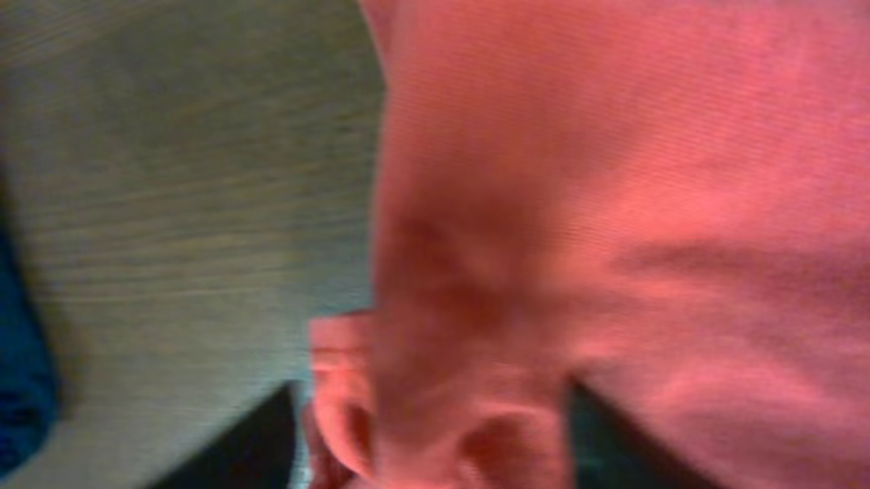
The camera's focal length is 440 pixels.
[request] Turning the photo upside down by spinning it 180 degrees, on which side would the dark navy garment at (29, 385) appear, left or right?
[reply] Right.
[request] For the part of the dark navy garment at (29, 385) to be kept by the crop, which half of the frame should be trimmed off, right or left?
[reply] Right.
